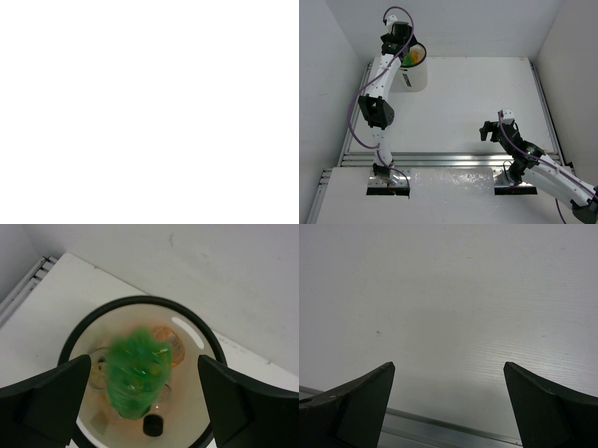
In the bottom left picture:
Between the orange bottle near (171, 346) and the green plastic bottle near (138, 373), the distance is 6.6 cm.
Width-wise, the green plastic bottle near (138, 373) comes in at 8.1 cm.
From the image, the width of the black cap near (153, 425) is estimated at 2.4 cm.
